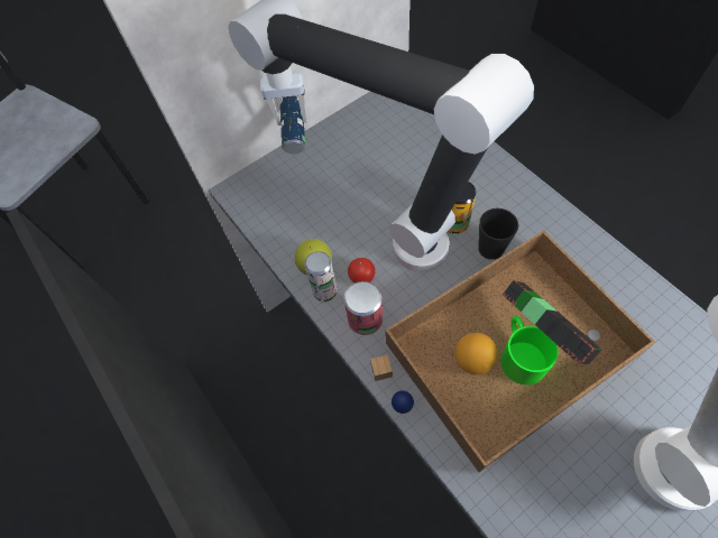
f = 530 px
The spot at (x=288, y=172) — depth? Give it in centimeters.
132.6 cm

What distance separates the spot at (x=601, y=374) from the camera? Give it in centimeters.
103.5 cm

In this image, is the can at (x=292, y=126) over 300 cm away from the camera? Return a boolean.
False

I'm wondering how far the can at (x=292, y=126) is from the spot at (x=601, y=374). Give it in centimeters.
82.5 cm

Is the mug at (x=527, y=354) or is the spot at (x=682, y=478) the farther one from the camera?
The mug at (x=527, y=354)

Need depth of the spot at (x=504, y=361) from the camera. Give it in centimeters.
102.7 cm

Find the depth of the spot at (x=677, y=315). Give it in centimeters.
108.7 cm

